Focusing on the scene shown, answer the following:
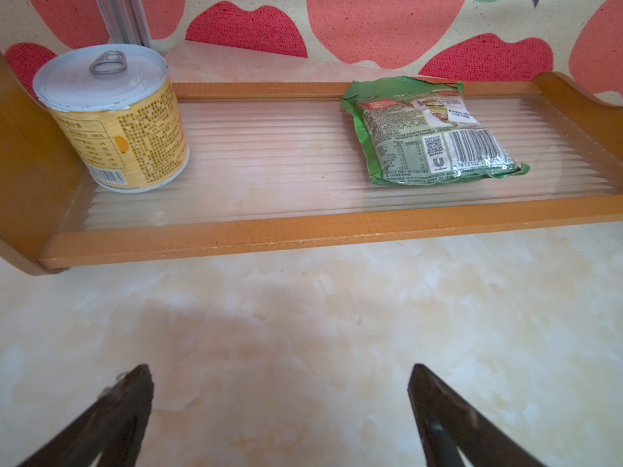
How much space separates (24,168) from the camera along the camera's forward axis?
12.8 cm

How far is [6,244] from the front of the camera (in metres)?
0.115

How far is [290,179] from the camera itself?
0.691 ft

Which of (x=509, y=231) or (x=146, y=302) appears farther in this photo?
(x=509, y=231)

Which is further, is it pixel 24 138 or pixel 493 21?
pixel 493 21

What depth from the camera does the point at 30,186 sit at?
13.1 centimetres

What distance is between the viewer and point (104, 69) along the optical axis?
14.9cm

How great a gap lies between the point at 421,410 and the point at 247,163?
186 mm

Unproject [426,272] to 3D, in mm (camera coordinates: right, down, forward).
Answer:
(80, 26, 198)

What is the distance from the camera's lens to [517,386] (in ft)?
0.545

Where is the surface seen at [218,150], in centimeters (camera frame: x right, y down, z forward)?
(-8.1, -6.7, 21.5)

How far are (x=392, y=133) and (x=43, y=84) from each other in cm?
23.4

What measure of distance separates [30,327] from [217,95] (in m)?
0.223

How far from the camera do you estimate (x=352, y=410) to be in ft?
0.471

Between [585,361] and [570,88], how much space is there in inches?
10.92

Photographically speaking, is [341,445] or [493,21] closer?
[341,445]

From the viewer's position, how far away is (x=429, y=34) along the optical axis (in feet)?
1.155
